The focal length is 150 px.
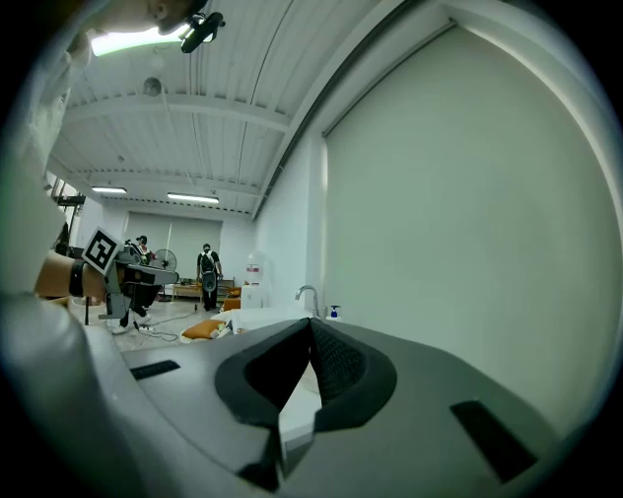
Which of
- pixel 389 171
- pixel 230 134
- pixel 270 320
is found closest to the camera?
pixel 389 171

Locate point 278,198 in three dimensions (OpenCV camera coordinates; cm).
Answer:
(-49.4, -75.1, 213.4)

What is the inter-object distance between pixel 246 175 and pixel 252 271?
1.839 m

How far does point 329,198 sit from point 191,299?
436.4 cm

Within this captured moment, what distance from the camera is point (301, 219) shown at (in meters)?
1.287

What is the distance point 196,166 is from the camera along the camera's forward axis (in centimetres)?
208.3

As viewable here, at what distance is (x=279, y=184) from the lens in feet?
7.195

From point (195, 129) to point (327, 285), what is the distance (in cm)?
247.9

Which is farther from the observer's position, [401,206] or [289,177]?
[289,177]

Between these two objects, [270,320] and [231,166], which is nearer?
[270,320]

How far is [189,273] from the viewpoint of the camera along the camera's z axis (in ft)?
11.466

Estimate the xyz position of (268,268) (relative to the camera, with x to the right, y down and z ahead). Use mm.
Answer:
(-616, 284, 2089)

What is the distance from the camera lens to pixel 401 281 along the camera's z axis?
612 mm

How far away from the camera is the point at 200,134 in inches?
57.54

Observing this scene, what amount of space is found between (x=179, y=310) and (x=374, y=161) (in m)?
4.189

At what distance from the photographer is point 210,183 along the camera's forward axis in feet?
8.322

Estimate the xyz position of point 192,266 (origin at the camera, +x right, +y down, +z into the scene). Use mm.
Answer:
(-3350, 509, 3556)

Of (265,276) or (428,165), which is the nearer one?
(428,165)

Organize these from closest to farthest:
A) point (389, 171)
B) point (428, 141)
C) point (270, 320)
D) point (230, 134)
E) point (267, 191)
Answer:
1. point (428, 141)
2. point (389, 171)
3. point (270, 320)
4. point (230, 134)
5. point (267, 191)

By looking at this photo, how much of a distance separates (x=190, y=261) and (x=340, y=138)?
459.5 cm

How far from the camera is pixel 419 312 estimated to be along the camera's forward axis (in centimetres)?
51.6

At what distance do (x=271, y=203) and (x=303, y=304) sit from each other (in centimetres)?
198.0

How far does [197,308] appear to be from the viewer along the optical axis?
2.827m
